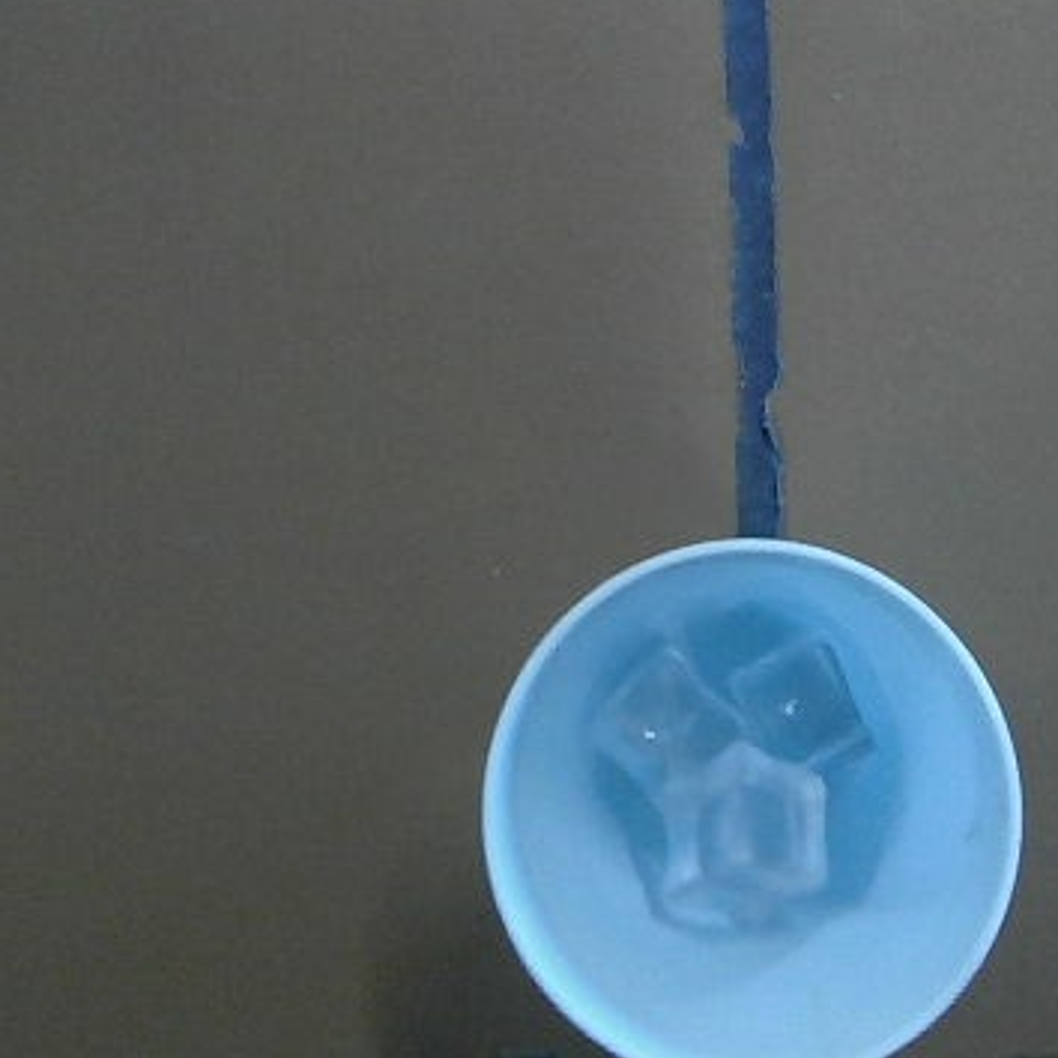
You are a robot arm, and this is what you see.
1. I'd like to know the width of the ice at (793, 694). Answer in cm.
2.2 centimeters
